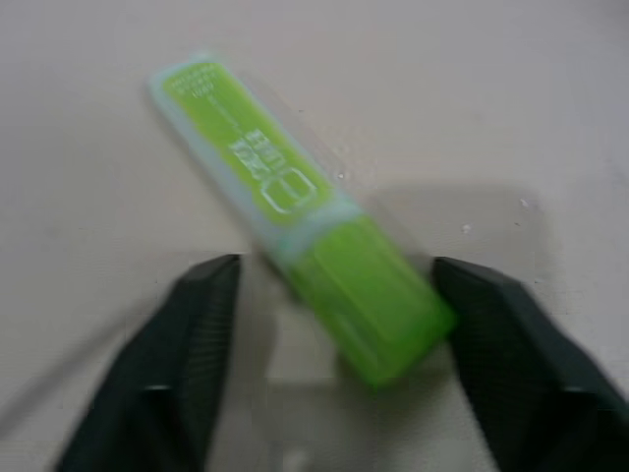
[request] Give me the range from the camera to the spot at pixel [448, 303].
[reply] Depth: 0.094 metres.
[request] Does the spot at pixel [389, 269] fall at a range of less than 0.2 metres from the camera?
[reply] Yes.
